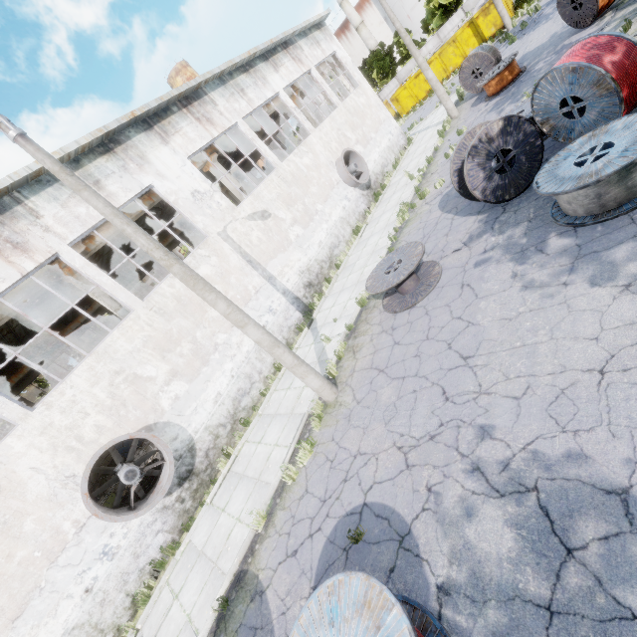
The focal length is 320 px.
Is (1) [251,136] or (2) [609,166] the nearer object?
(2) [609,166]

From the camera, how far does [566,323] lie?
205 inches

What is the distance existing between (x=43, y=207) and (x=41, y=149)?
4.65 m

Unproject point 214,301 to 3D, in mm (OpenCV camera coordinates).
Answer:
(-2377, -398, 7277)

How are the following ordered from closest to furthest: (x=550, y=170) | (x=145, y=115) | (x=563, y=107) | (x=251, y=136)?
(x=550, y=170)
(x=563, y=107)
(x=145, y=115)
(x=251, y=136)

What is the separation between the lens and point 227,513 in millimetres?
8680

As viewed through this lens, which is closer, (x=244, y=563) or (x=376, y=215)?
(x=244, y=563)

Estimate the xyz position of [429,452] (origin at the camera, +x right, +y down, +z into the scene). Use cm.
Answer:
(190, 229, 545)

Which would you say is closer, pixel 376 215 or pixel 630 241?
pixel 630 241

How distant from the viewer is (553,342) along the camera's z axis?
5.15m

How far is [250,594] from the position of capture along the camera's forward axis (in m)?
6.21

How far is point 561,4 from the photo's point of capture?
13820 mm

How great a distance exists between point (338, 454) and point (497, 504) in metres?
3.46

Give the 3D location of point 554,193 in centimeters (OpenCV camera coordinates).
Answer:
(460, -243, 620)

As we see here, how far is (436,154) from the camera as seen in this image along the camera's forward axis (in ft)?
56.3

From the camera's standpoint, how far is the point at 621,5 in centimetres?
1246

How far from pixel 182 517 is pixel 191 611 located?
3.01 meters

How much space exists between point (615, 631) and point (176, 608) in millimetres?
8629

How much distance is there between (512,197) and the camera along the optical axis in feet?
28.7

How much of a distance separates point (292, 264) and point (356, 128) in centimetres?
1206

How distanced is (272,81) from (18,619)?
72.9ft

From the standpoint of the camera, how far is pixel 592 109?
24.0 ft

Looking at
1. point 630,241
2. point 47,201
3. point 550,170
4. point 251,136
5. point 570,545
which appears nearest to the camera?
point 570,545
